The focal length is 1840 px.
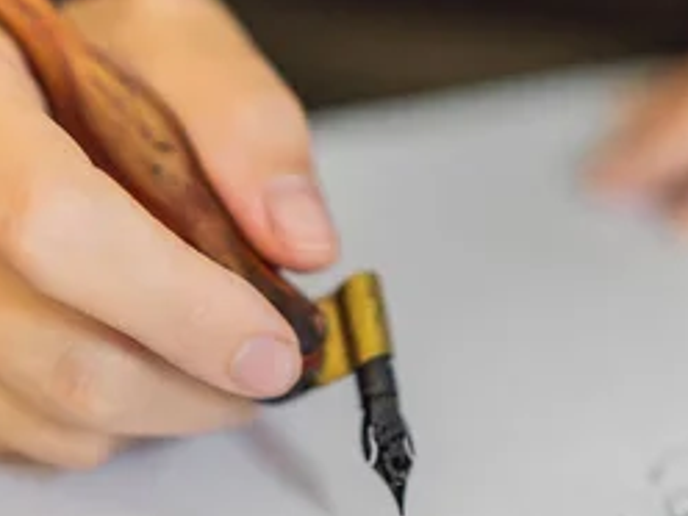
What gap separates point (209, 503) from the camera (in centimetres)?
40

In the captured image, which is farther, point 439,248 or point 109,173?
point 439,248

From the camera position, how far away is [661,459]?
1.33 feet

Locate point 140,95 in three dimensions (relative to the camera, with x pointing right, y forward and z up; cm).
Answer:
(-4, 40, 3)

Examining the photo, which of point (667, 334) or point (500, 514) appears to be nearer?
point (500, 514)

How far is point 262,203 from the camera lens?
39cm

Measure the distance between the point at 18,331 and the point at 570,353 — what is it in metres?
0.14

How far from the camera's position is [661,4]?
736 millimetres

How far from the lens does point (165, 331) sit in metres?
0.36

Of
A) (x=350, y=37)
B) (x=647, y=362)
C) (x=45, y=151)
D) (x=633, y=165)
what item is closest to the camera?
(x=45, y=151)

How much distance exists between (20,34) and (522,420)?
0.14 meters

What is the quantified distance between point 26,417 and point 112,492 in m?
0.03

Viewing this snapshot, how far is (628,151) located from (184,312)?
0.23 metres

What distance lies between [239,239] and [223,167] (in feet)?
0.06

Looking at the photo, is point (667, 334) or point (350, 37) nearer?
point (667, 334)

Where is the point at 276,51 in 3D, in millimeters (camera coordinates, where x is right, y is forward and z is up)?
(-24, 667, 74)

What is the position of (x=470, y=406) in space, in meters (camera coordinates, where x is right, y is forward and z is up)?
(0.03, 0.43, -0.03)

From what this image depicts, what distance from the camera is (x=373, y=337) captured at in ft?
1.22

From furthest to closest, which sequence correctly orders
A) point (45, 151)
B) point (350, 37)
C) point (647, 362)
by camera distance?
1. point (350, 37)
2. point (647, 362)
3. point (45, 151)

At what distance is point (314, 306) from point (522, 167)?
198 millimetres

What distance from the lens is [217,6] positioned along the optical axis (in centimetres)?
45

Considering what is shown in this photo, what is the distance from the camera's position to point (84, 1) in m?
0.45

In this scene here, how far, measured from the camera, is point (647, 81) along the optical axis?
626mm
